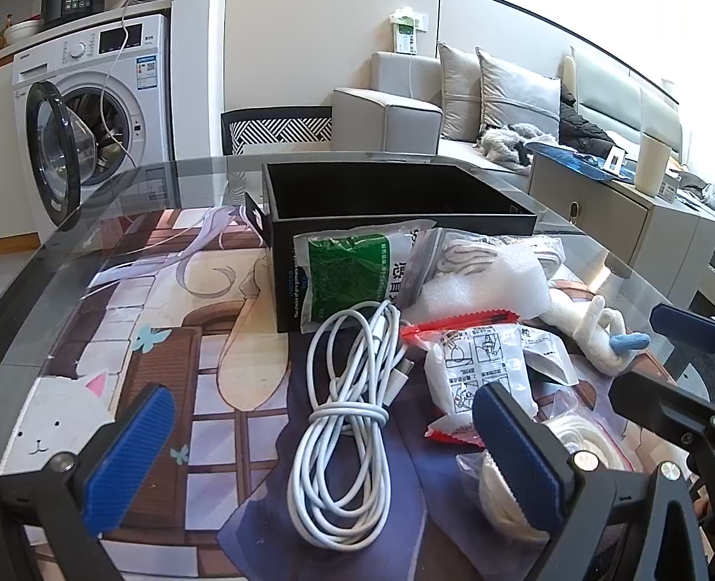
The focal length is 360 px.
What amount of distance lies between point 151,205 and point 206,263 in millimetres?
180

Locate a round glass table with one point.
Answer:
[14, 326]

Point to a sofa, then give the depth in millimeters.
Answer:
(409,115), 916 millimeters

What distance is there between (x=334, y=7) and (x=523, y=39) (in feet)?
3.572

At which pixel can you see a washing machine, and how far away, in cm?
(95, 105), 79.1 cm

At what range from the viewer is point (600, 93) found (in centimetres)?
160.5

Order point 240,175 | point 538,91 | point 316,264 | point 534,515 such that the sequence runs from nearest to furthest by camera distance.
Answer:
1. point 534,515
2. point 316,264
3. point 240,175
4. point 538,91

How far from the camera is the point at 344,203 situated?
30.0 cm

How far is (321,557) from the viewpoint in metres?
0.107

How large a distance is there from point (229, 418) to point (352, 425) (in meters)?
0.060

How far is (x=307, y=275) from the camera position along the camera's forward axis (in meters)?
0.173

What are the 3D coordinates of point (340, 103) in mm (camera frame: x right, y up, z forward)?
(-58, 793, 1365)

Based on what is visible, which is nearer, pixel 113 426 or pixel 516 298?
pixel 113 426

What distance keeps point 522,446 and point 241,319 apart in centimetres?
18.3

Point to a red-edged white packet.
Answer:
(477,378)

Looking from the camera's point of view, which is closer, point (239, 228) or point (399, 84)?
point (239, 228)

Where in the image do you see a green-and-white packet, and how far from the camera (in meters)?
(344, 262), 0.170 meters

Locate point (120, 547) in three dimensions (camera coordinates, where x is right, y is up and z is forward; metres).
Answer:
(-0.091, -0.105, 0.090)

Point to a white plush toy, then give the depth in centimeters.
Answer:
[599,331], 20.2 centimeters

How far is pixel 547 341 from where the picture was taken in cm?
20.4

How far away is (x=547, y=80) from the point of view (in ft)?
4.210

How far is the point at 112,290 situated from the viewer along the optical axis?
0.746 feet

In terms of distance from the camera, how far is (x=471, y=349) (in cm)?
15.7
